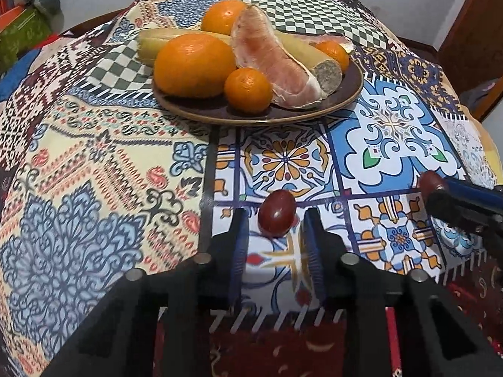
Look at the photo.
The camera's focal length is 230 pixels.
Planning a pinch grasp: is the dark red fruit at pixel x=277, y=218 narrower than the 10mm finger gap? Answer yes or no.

No.

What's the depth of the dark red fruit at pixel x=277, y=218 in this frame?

11.9cm.

